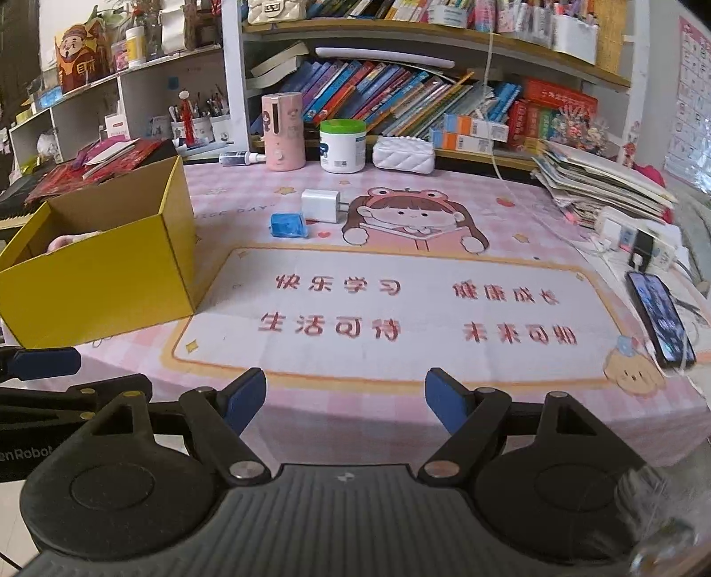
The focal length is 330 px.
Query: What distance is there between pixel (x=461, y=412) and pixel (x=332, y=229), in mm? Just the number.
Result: 386
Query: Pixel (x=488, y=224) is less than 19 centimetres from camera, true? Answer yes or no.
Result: No.
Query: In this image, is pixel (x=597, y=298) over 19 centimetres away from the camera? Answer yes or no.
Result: Yes.
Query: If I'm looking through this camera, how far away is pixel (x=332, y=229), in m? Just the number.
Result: 0.456
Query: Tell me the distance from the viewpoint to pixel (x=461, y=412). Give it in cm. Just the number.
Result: 9.6
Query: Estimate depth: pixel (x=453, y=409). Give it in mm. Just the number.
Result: 102
